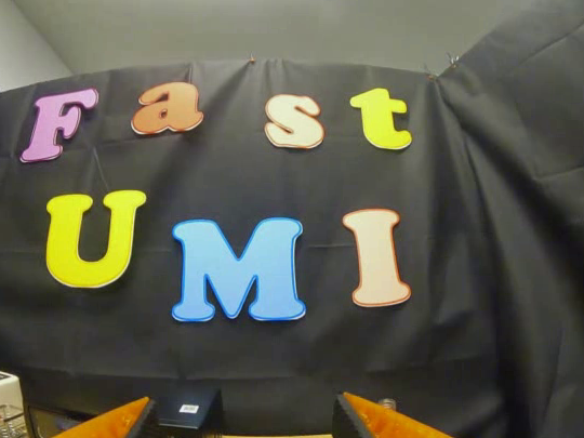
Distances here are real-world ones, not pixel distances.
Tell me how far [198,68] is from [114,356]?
1115mm

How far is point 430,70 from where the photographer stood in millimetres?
1374

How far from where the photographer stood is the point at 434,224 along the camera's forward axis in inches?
37.54

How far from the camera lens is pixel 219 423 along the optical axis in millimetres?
555

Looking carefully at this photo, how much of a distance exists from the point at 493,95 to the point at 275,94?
75.2 centimetres

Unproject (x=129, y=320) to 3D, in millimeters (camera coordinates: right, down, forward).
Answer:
(-411, 290, 773)

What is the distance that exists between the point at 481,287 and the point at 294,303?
0.544 meters

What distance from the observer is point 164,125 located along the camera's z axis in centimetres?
100.6

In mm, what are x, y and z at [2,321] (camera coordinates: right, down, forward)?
(-840, 321, 707)

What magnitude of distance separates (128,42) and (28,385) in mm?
2210

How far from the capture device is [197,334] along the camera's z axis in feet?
2.558

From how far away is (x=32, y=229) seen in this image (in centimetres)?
82.4

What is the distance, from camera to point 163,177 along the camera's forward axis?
93.7cm

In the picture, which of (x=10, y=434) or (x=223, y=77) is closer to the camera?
(x=10, y=434)

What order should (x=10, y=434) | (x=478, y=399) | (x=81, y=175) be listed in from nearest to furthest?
(x=10, y=434), (x=478, y=399), (x=81, y=175)

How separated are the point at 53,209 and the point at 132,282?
1.244 feet

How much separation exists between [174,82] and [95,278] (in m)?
0.797

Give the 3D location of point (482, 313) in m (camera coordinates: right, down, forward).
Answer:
(0.550, 0.277, 0.840)

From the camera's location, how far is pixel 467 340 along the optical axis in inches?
31.85

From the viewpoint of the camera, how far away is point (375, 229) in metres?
0.931

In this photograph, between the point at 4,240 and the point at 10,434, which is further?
the point at 4,240

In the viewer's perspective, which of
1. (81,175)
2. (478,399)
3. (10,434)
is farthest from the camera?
(81,175)

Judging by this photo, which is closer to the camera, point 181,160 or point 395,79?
point 181,160
